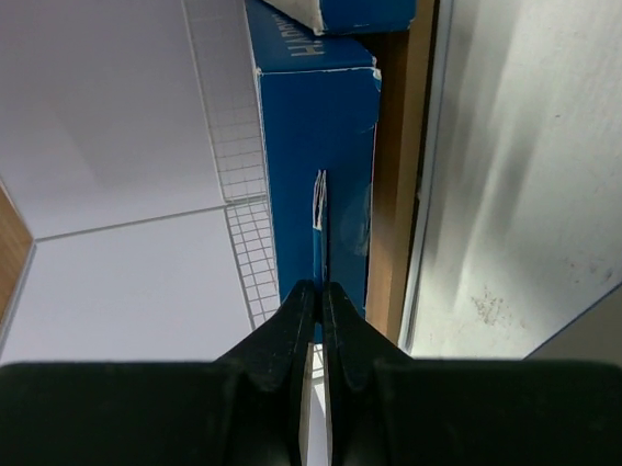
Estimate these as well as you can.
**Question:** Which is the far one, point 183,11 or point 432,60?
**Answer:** point 183,11

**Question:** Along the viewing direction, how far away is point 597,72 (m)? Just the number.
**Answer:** 0.097

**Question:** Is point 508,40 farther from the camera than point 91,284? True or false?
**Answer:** false

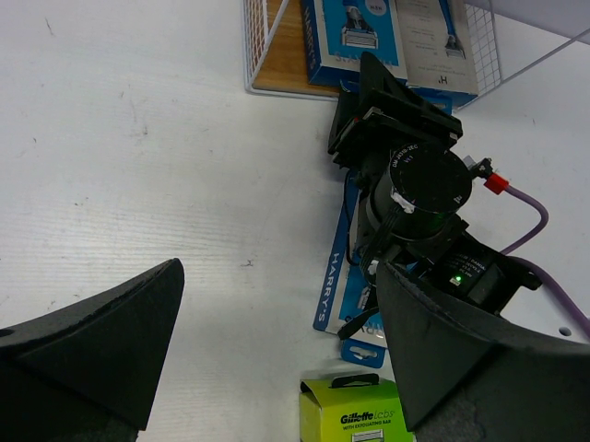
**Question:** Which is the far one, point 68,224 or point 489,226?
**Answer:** point 489,226

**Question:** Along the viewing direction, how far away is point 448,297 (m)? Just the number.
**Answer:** 0.102

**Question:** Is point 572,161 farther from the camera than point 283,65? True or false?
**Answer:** true

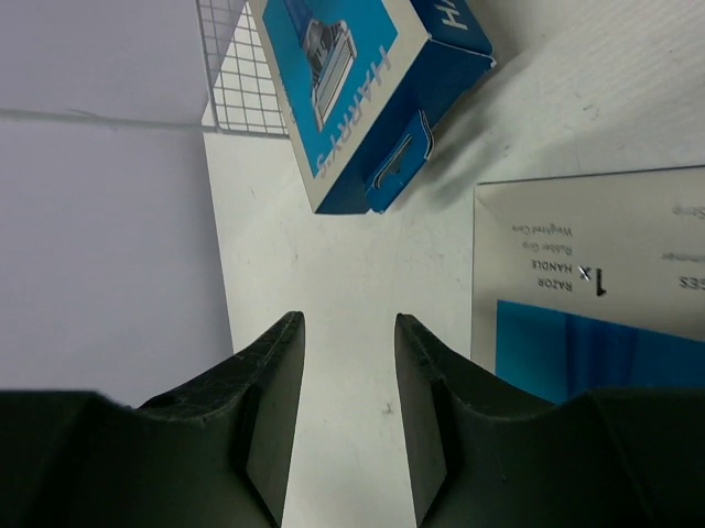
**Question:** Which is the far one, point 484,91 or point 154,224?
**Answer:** point 154,224

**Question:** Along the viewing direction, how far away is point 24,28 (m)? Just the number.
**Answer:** 0.448

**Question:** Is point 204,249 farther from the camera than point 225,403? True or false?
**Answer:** true

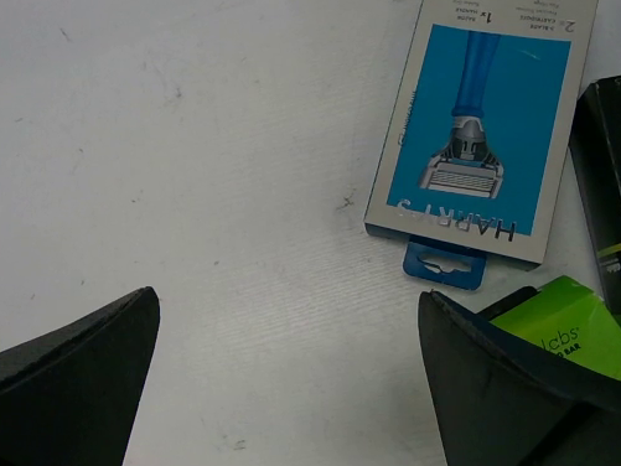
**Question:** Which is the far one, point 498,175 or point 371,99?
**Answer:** point 371,99

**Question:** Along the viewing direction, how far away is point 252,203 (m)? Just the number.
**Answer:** 0.370

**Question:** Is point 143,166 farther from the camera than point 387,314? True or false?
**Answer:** true

